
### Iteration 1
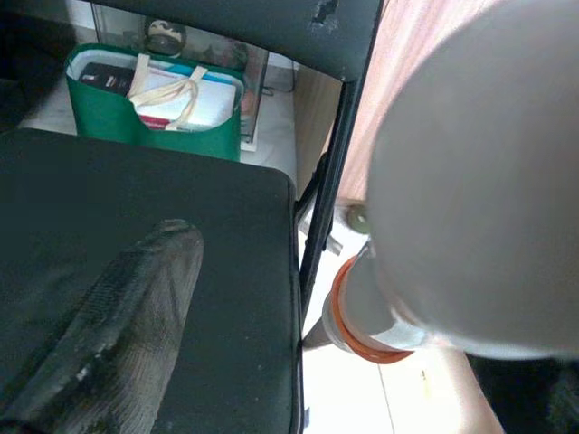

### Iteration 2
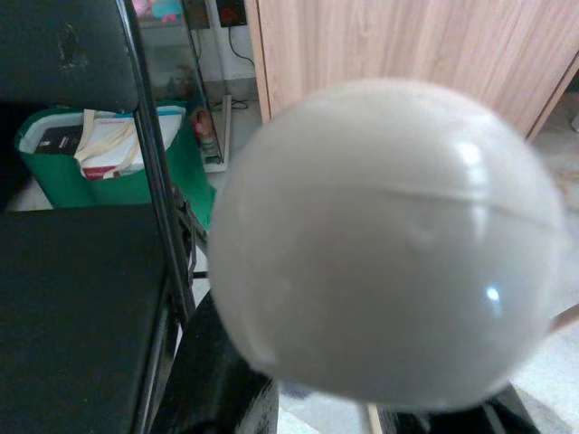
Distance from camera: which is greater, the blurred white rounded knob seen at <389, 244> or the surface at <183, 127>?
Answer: surface at <183, 127>
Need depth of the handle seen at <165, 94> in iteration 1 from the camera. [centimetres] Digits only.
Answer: 82.8
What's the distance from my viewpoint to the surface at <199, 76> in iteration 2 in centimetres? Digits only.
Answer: 89.5
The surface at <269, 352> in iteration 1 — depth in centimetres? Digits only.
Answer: 35.9
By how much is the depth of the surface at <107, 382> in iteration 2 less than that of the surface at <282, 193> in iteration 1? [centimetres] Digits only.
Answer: 14.7
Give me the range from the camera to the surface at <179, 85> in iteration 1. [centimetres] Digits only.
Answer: 84.8
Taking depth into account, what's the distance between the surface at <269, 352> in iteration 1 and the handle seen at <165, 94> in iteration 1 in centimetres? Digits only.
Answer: 68.0
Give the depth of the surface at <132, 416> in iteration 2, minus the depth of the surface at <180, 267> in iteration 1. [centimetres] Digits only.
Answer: 25.3
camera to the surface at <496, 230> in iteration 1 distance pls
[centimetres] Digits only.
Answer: 7.2
